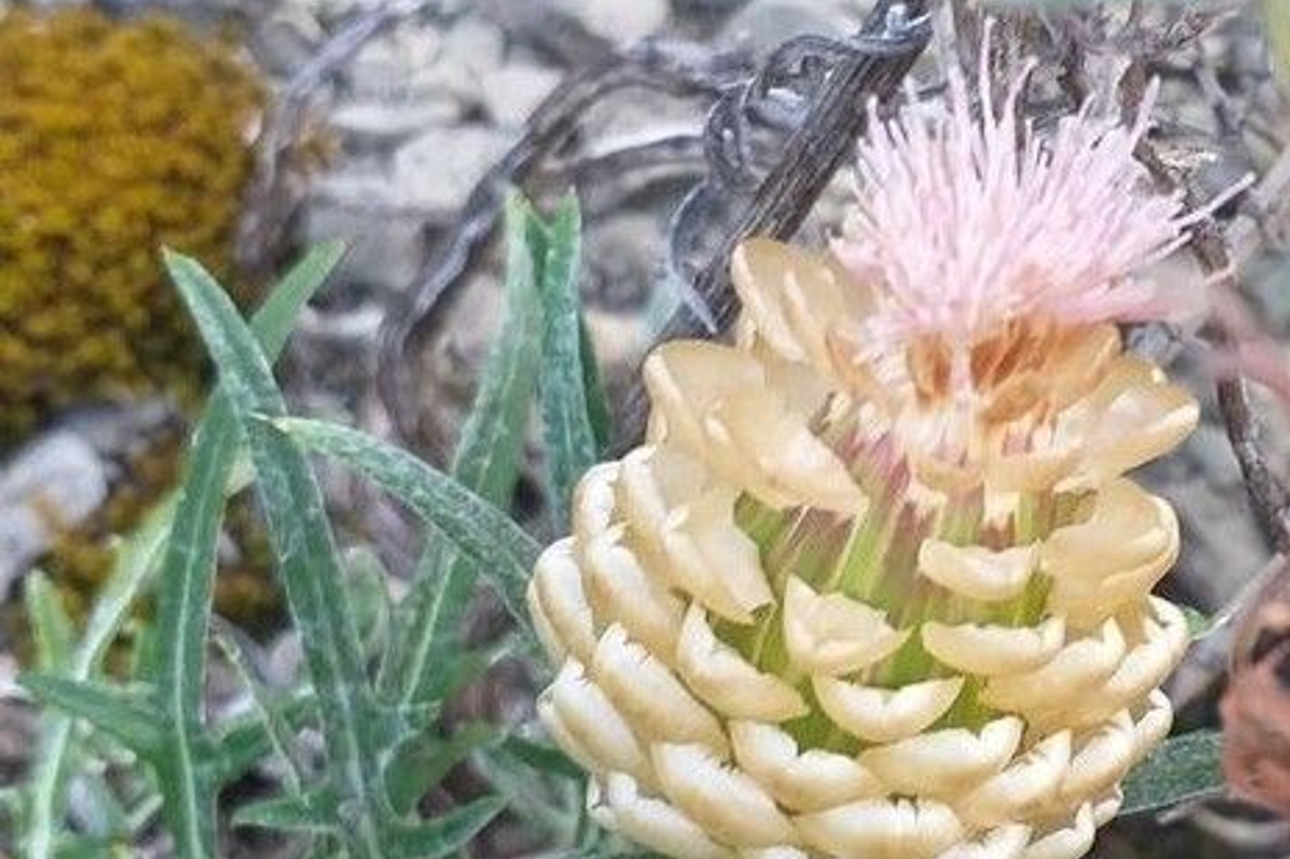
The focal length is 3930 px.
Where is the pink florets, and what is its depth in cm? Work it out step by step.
Position in the image: (1005, 221)
Endpoints: (849, 218), (1185, 226)
Apparent size = sqrt((1185 - 849)^2 + (226 - 218)^2) = 336 px
Physical size: about 1.8 cm
Depth = focal length * physical size / apparent size = 3930 * 1.8 / 336 = 21.1 cm
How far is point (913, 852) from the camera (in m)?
0.214
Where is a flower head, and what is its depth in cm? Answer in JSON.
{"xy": [891, 543], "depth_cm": 21.4}
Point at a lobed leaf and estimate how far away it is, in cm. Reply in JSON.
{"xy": [193, 640], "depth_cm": 26.8}
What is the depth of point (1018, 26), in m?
0.247
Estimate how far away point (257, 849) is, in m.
0.337
